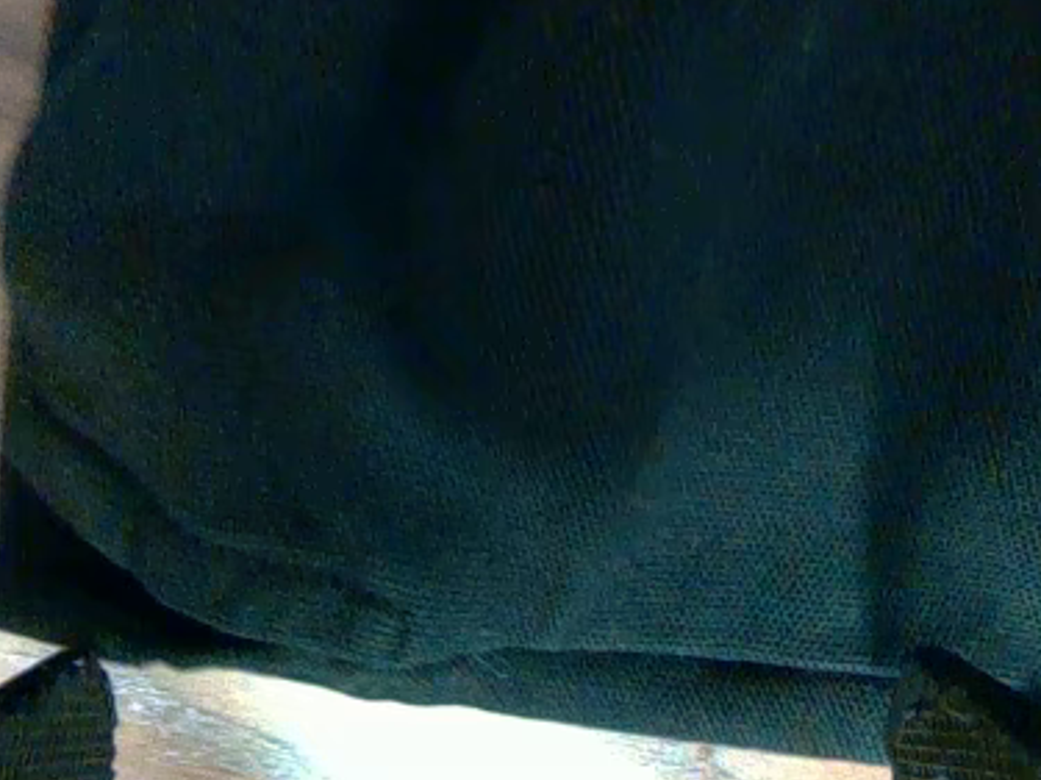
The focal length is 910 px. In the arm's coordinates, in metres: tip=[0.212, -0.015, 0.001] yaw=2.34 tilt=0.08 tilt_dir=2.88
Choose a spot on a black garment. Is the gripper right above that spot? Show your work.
Black garment: pixel (684, 262)
Going straight down, the gripper lands at: (473, 660)
Gap right in the picture ≈ 0.021 m
Gap up in the picture ≈ 0.044 m
Picture right, in the arm's axes = (cos(yaw), sin(yaw)) = (cos(2.34), sin(2.34)) = (-0.696, 0.718)
Picture up, in the arm's axes = (-sin(yaw), cos(yaw)) = (-0.718, -0.696)
Move = gap right × picture right + gap up × picture up = 0.021 × (-0.696, 0.718) + 0.044 × (-0.718, -0.696) = (-0.046, -0.016) m
Goal = tip + move = (0.212, -0.015) + (-0.046, -0.016) = (0.166, -0.031) m
Length of the move = √((-0.046)² + (-0.016)²) = 0.049 m
Lined up (within 0.02 m)? 0.049 ≥ 0.02, so no
